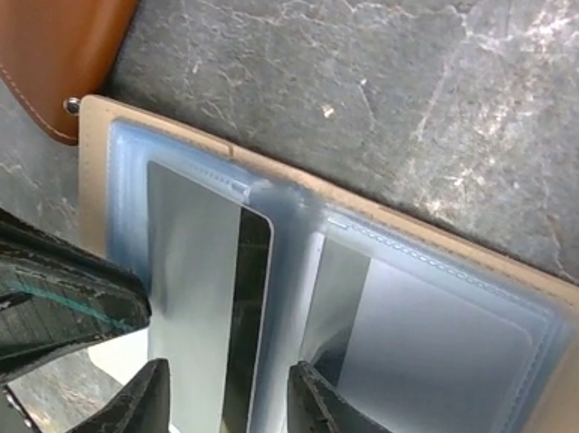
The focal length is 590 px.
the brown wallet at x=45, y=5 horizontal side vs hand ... Left
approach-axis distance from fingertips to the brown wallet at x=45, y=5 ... 10 centimeters
